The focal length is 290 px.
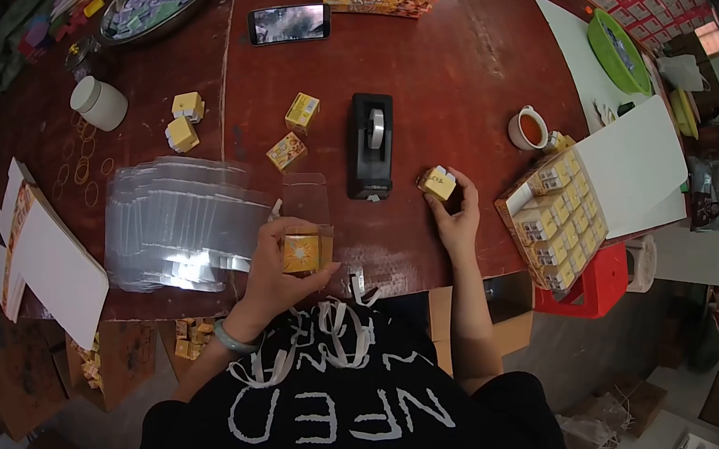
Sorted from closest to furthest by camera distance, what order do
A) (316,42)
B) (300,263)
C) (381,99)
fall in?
(300,263) → (381,99) → (316,42)

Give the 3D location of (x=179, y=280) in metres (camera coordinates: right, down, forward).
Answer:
(-0.277, 0.082, 0.369)

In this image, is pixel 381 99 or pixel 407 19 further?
pixel 407 19

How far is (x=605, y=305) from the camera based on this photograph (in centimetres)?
73.0

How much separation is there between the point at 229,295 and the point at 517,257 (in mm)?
518

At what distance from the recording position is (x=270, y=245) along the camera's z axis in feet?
0.96

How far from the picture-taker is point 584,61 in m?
0.54

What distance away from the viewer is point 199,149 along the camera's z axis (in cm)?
40.0

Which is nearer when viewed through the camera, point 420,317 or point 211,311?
point 211,311

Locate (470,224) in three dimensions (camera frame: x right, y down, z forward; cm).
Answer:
(16.7, -0.1, 40.8)

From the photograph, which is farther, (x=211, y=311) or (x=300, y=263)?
(x=211, y=311)

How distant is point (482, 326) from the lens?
0.39 meters

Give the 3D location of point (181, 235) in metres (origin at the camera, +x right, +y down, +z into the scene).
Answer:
(-0.269, 0.013, 0.370)

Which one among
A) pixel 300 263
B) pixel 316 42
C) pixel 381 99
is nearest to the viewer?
pixel 300 263

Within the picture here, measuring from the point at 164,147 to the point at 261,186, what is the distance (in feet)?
0.64

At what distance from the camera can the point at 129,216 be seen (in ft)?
1.15

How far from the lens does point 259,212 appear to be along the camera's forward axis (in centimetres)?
41.5

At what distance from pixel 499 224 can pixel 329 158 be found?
0.32 meters

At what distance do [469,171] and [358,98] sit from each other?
0.23m

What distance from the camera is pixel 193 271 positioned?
1.232ft

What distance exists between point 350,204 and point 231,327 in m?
0.25

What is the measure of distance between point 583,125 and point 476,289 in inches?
21.70

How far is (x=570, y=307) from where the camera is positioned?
84.7cm
